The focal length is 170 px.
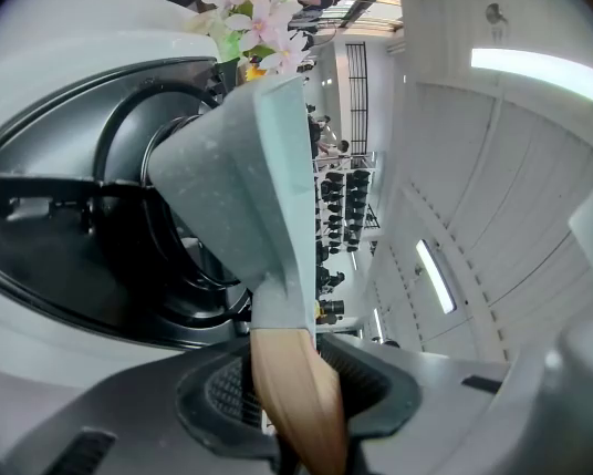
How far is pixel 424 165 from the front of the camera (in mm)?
2516

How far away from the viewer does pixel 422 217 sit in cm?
252.9

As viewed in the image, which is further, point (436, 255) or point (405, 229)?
point (405, 229)

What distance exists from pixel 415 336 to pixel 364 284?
2.011 m

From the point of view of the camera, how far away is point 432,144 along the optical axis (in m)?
2.183

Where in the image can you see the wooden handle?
(299, 411)

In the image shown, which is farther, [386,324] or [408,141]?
[386,324]

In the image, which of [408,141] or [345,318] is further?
[345,318]

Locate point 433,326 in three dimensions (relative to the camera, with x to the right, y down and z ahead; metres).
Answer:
(2.514, 1.565, 2.292)

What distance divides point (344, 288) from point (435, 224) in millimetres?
2957

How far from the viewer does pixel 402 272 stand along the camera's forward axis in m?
3.565

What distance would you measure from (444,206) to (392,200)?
1.396 meters

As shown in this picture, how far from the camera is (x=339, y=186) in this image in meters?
2.633

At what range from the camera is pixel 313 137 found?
8.462 ft

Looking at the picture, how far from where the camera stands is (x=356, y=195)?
2765 mm

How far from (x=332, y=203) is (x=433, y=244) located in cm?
192.3

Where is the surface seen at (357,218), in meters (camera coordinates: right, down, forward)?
(1.192, -0.377, 3.145)

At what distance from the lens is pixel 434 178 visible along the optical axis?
2.318 metres
